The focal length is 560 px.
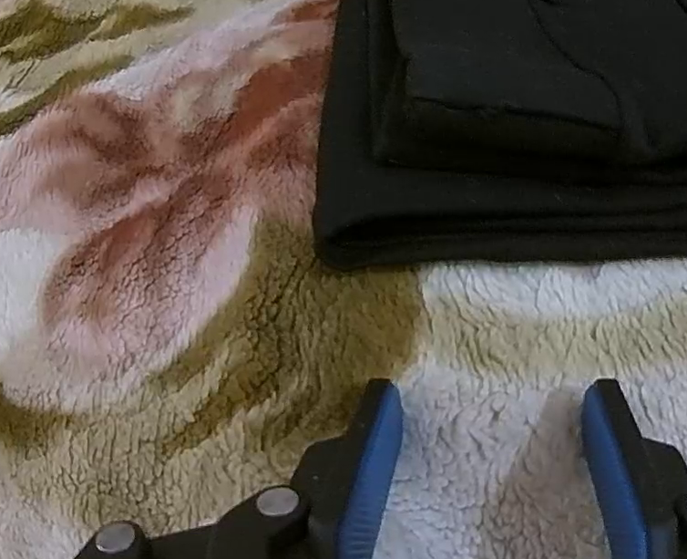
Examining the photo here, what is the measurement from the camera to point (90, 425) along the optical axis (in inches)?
5.31

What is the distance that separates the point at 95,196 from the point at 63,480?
10.5 cm

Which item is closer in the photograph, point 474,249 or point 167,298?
point 474,249

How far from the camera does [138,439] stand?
13.0 cm

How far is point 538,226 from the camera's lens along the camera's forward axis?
0.419 feet

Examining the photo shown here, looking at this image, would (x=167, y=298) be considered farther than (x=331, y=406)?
Yes

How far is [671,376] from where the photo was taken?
0.369ft

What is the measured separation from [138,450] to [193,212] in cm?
7.6

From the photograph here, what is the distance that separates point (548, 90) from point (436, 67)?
0.03m

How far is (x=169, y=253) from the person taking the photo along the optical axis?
0.547ft

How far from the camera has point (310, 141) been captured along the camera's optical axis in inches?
6.66

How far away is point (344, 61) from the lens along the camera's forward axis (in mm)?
166

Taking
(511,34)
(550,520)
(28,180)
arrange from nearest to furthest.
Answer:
(550,520)
(511,34)
(28,180)

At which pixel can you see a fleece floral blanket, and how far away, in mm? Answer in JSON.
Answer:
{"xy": [133, 189], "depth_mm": 192}

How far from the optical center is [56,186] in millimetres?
187

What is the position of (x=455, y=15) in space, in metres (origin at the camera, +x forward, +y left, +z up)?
(0.157, -0.031, 0.082)

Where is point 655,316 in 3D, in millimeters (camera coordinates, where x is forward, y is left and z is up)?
(121, -75, -10)

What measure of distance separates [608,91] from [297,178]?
0.294 ft
